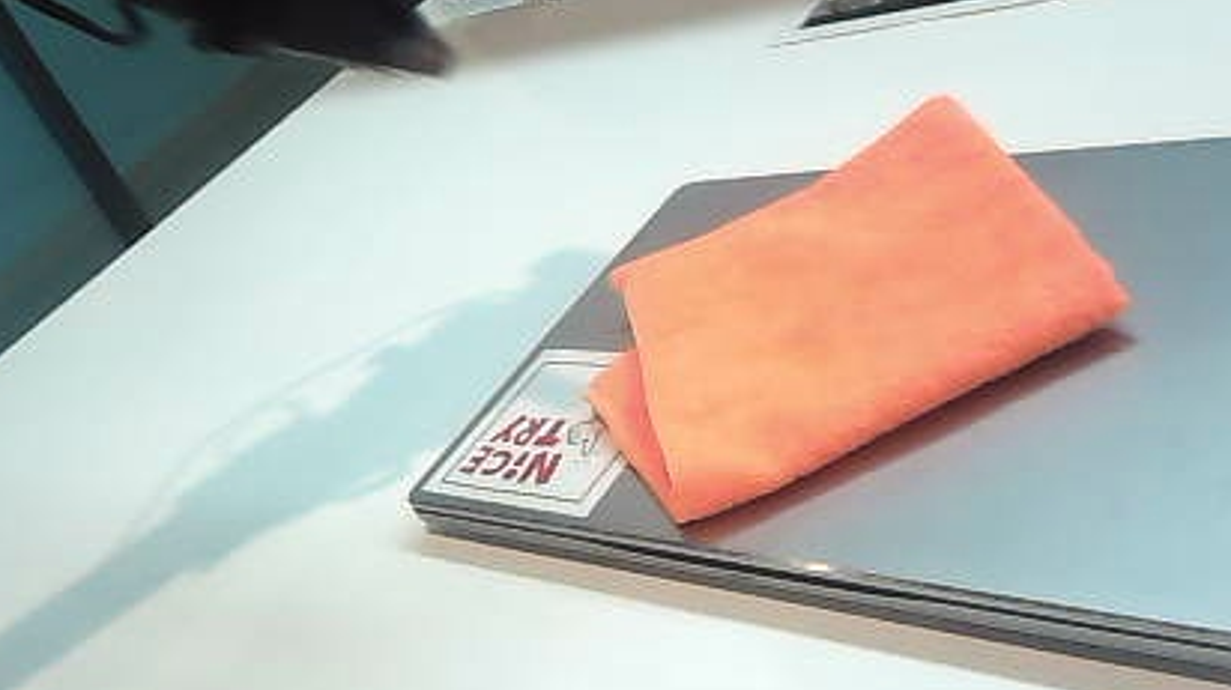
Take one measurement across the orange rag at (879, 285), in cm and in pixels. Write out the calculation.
True span ≈ 17.2 cm
Edges: (607, 430), (1048, 197)
Apparent span = √((1048 − 607)² + (430 − 197)²) = 499 px
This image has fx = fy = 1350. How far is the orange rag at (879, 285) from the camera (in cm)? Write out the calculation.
Depth = focal length × true span / apparent span = 1350 × 17.2 / 499 = 46.5 cm
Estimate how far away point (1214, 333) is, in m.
0.41
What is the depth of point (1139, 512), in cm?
37.2
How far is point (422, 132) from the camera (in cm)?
98.0
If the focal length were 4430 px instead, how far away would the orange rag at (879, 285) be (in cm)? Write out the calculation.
Depth = focal length × true span / apparent span = 4430 × 17.2 / 499 = 152.7 cm
